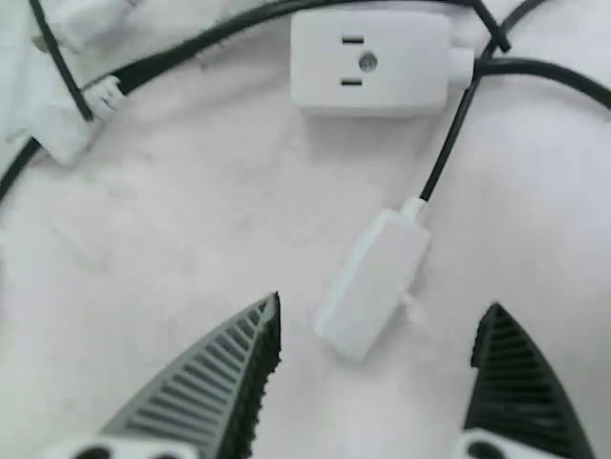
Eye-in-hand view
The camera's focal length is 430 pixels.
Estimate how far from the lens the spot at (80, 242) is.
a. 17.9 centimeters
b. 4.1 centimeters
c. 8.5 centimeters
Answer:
a.
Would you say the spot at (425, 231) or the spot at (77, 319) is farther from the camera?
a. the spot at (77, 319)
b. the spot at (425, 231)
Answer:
a.
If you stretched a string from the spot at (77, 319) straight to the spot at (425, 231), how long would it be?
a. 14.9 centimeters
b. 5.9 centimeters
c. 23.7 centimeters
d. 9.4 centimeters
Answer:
a.
